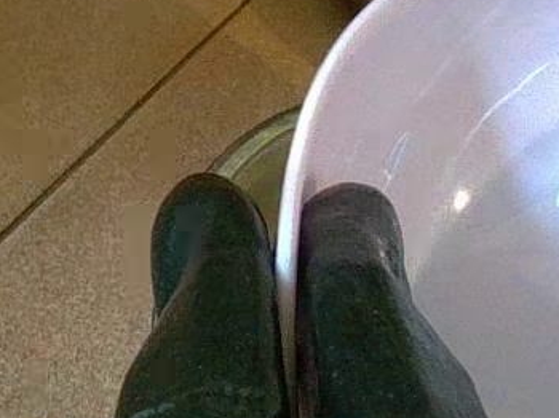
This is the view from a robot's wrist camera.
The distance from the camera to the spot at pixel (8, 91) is 7 inches.
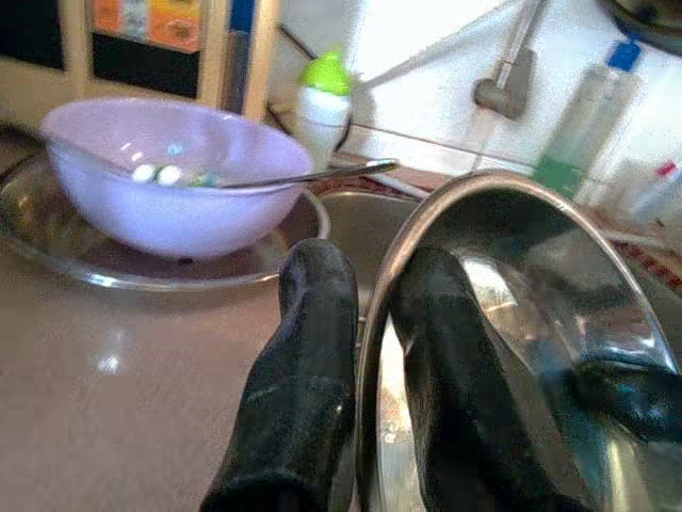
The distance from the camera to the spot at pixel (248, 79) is 12 inches.
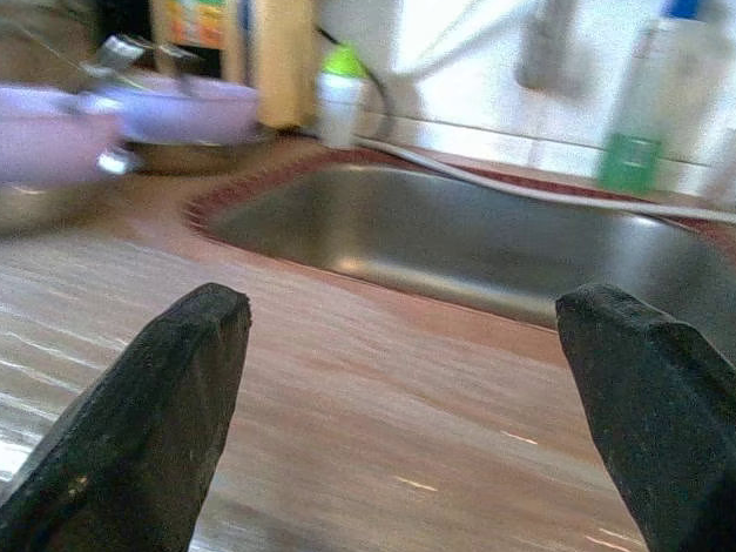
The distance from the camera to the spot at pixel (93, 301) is 8 inches.
